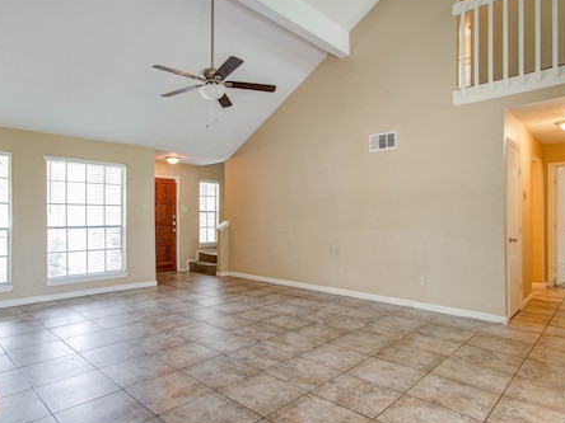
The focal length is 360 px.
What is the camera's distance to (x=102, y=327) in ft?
13.4

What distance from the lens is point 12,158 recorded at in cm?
493

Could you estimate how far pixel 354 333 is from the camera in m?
4.17

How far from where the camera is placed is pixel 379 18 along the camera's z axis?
5.67m

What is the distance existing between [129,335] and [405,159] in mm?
4320

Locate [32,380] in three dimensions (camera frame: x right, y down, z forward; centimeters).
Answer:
(-204, 138, 272)

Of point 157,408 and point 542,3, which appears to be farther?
point 542,3

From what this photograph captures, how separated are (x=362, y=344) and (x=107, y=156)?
5039 millimetres

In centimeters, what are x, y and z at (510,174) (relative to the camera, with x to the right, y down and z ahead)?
(281, -46, 497)

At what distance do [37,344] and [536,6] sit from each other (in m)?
6.61

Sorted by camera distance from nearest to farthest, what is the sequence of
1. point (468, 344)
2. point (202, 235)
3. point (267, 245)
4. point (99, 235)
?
1. point (468, 344)
2. point (99, 235)
3. point (267, 245)
4. point (202, 235)

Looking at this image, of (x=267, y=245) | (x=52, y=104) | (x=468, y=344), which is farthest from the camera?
(x=267, y=245)

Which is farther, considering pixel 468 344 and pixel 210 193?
pixel 210 193

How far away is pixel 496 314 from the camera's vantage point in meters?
4.76

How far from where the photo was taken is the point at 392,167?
557cm

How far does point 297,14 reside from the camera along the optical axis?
4.86m

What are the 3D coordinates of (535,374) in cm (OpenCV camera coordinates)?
(206, 135, 331)

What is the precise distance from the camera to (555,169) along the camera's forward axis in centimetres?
711

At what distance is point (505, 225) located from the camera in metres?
4.76

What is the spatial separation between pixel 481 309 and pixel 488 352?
1.23 m

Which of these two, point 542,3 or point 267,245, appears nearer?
point 542,3

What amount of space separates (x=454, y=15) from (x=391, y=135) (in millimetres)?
1630

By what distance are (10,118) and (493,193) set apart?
6472mm
